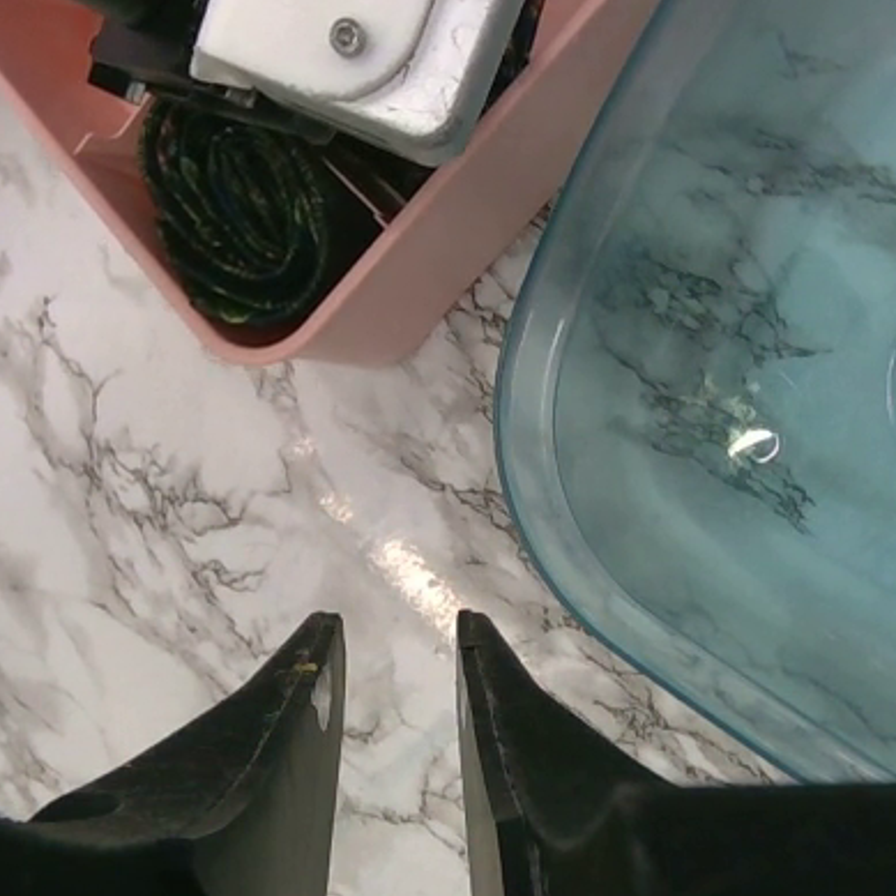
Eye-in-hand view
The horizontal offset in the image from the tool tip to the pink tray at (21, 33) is 13.9 cm left.
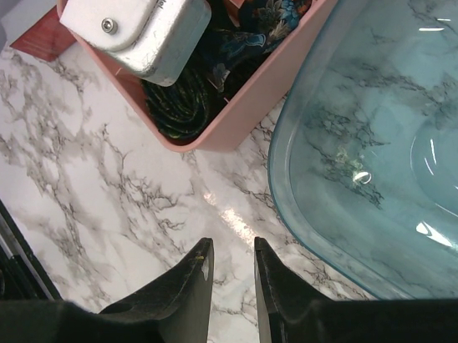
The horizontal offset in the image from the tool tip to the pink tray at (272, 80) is 3.0 cm right.
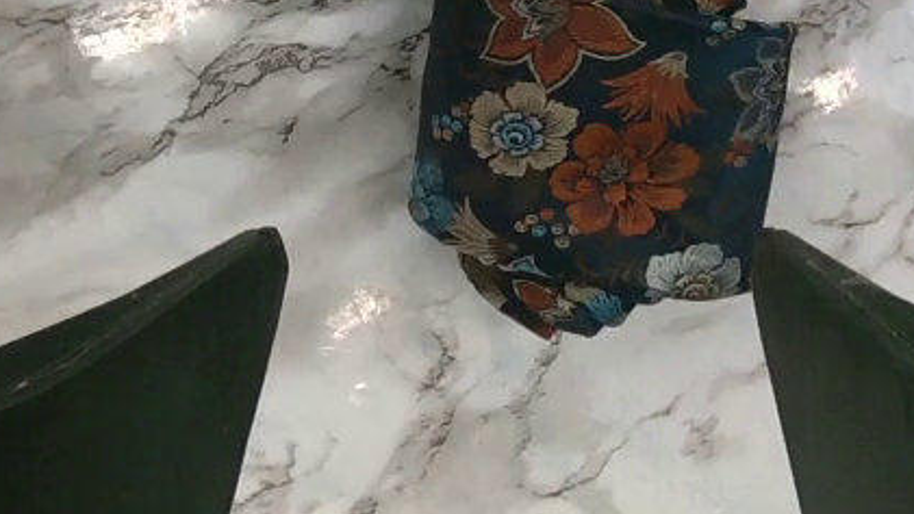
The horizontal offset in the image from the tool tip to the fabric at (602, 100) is 1.8 cm right.
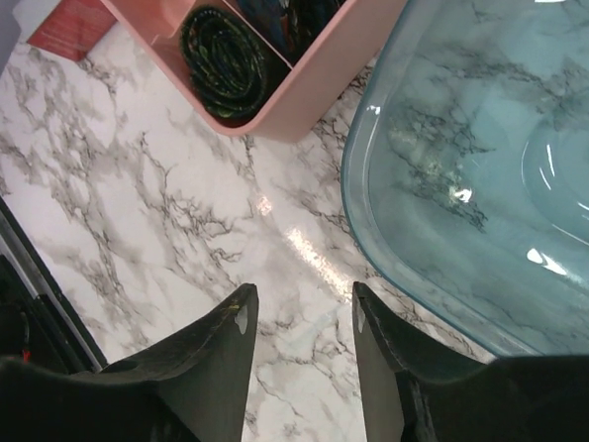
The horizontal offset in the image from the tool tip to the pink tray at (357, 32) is 3.2 cm right.
